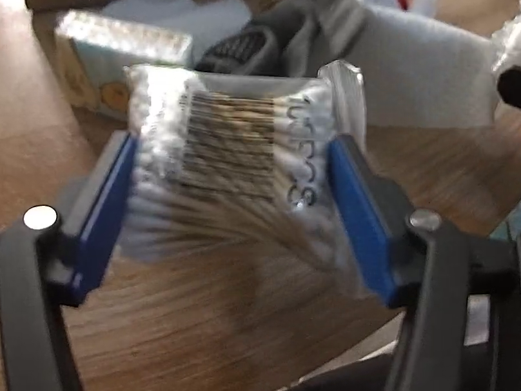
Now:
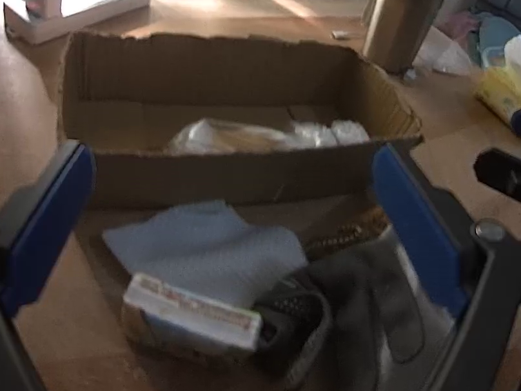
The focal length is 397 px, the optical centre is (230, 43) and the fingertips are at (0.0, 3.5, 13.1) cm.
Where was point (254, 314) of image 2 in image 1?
[186, 35]
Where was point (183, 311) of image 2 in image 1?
[112, 35]
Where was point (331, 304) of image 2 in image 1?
[276, 36]
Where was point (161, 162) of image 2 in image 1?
out of view
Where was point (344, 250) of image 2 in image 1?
out of view
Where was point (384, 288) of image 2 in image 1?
[328, 10]
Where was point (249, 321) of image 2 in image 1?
[180, 40]
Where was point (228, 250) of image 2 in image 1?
[175, 16]
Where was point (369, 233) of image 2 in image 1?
out of view
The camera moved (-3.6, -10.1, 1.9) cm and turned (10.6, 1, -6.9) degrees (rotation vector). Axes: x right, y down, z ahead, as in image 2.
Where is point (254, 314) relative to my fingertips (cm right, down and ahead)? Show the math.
Match in image 1: (186, 35)
Lens distortion: too large to triangulate
Estimated depth ≈ 15.4 cm
Right of the camera ≈ 1.1 cm
Down from the camera ≈ 12.7 cm
From the fingertips = (right, down, depth) - fingertips = (1.1, 12.7, 15.4) - (0.0, 3.5, 13.1) = (1.1, 9.2, 2.3) cm
Is that point where the fingertips would close? no
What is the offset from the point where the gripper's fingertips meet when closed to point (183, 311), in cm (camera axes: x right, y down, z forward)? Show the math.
Match in image 1: (112, 35)
Lens distortion: too large to triangulate
Estimated depth ≈ 15.0 cm
Right of the camera ≈ -2.1 cm
Down from the camera ≈ 12.3 cm
From the fingertips = (right, down, depth) - fingertips = (-2.1, 12.3, 15.0) - (0.0, 3.5, 13.1) = (-2.1, 8.8, 1.9) cm
Is that point where the fingertips would close? no
